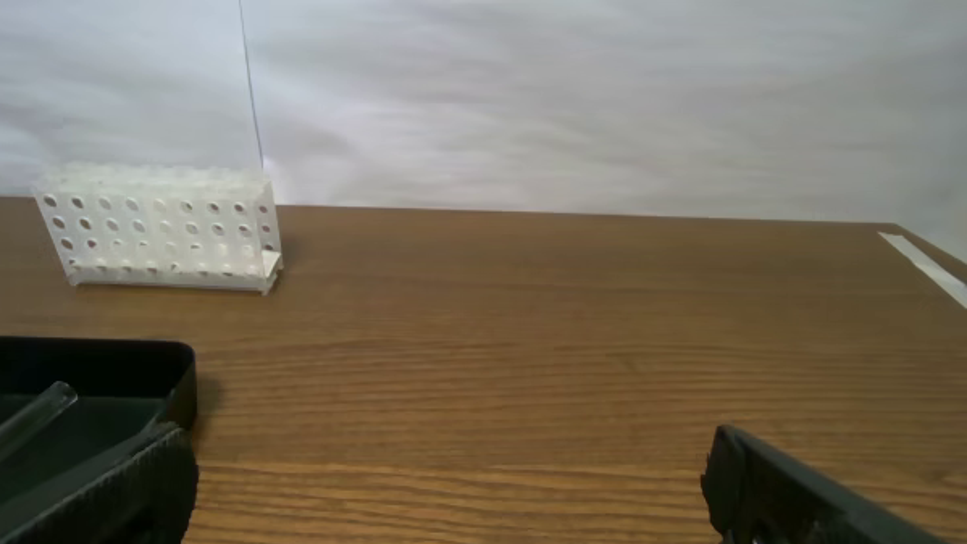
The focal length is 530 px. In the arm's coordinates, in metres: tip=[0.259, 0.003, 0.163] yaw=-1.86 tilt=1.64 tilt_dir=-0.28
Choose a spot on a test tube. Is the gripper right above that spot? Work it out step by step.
Test tube: at (7, 438)
Where the gripper would land: below the image
Offset right in the image ≈ -0.268 m
Offset up in the image ≈ 0.135 m
Image right, in the arm's axes = (cos(yaw), sin(yaw)) = (cos(-1.86), sin(-1.86)) = (-0.285, -0.958)
Image up, in the arm's axes = (-sin(yaw), cos(yaw)) = (0.958, -0.285)
Move = offset right * image right + offset up * image up = -0.268 * (-0.285, -0.958) + 0.135 * (0.958, -0.285) = (0.206, 0.218) m
Goal = tip + move = (0.259, 0.003) + (0.206, 0.218) = (0.465, 0.221) m
Length of the move = sqrt(0.206^2 + 0.218^2) = 0.300 m
Lined up (within 0.02 m)? 0.300 >= 0.02, so no
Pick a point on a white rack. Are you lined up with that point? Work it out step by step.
White rack: at (171, 226)
Where the gripper would land: below the image
Offset right in the image ≈ -0.249 m
Offset up in the image ≈ 0.316 m
Image right, in the arm's axes = (cos(yaw), sin(yaw)) = (cos(-1.86), sin(-1.86)) = (-0.285, -0.958)
Image up, in the arm's axes = (-sin(yaw), cos(yaw)) = (0.958, -0.285)
Move = offset right * image right + offset up * image up = -0.249 * (-0.285, -0.958) + 0.316 * (0.958, -0.285) = (0.374, 0.148) m
Goal = tip + move = (0.259, 0.003) + (0.374, 0.148) = (0.633, 0.151) m
Length of the move = sqrt(0.374^2 + 0.148^2) = 0.402 m
Lined up (within 0.02 m)? 0.402 >= 0.02, so no
